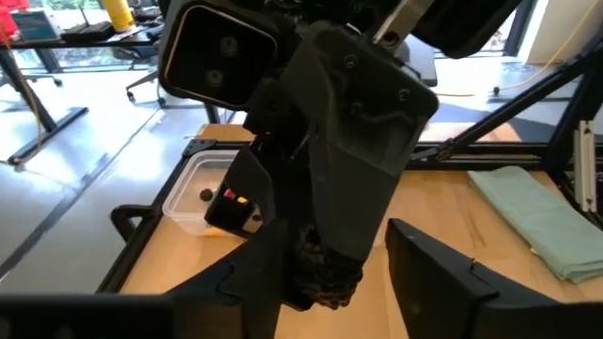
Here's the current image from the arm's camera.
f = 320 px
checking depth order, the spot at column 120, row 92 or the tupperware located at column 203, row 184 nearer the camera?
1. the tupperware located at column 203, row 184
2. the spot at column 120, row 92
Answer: 1. the tupperware located at column 203, row 184
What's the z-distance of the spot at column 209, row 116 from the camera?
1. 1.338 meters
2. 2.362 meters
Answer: 2. 2.362 meters
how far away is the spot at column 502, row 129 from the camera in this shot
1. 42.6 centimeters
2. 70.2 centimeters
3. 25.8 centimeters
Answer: 2. 70.2 centimeters
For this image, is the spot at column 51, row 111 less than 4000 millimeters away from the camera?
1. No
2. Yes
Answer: 2. Yes
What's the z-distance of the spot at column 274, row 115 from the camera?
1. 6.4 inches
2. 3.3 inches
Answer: 1. 6.4 inches
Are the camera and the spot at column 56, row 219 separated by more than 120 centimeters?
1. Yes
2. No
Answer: 1. Yes
